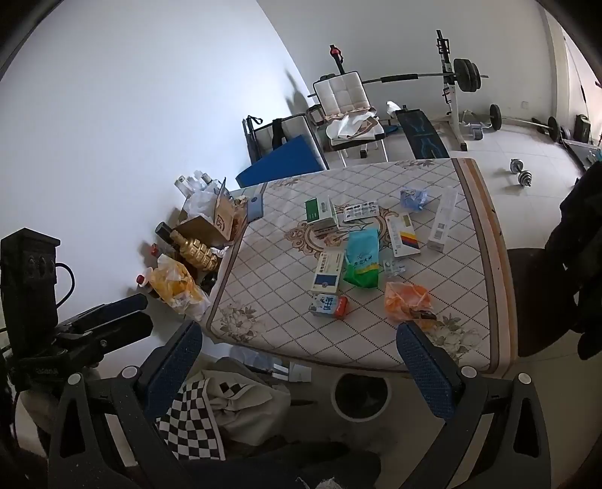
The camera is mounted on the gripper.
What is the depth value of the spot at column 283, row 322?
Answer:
The camera sees the spot at column 283, row 322 at a depth of 58.1 centimeters.
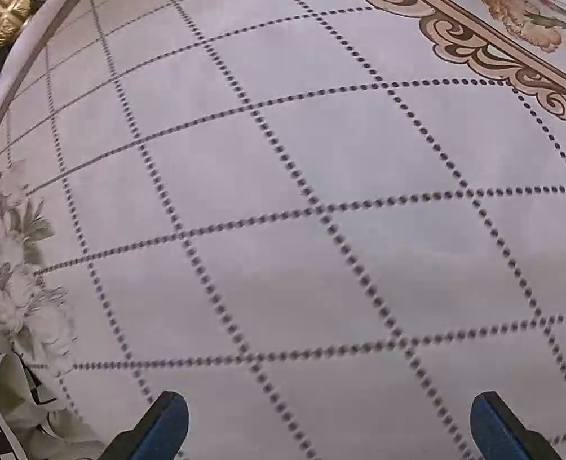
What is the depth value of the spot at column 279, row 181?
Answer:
The camera sees the spot at column 279, row 181 at a depth of 12.4 centimeters.
